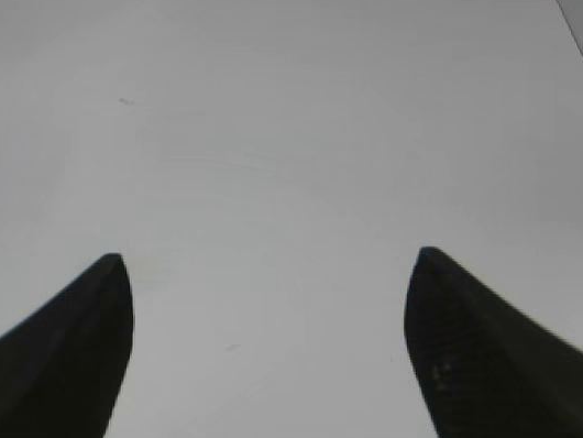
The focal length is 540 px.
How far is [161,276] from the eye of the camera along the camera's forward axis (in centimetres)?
35.1

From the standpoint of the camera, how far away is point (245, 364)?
0.323m

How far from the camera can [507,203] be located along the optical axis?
39.9cm

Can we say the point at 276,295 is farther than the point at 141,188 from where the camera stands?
No

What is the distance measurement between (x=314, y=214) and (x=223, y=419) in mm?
148

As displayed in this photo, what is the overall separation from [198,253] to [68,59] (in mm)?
229

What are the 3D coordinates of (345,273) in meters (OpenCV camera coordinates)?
(0.036, 0.036, 0.360)

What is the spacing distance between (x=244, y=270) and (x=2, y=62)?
0.956ft

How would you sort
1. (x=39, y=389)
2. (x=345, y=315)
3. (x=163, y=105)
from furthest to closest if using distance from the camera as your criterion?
(x=163, y=105) > (x=345, y=315) > (x=39, y=389)

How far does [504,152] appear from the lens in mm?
427

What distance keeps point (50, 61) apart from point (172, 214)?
0.200 meters

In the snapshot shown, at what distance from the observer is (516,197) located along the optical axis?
0.402m

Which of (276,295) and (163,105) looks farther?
(163,105)

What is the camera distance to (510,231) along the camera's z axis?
15.17 inches

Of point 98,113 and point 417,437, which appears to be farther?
point 98,113

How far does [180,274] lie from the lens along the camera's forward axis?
0.353 meters

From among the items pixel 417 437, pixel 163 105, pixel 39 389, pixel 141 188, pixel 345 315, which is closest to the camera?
pixel 39 389

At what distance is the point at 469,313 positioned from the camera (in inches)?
3.73

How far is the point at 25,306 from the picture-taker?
33.4 cm

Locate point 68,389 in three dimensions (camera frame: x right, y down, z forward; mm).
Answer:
(-34, 26, 85)

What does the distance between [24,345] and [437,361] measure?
0.074m

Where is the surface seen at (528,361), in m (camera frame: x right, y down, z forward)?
(0.034, 0.020, 0.080)

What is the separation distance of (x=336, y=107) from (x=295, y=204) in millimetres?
105
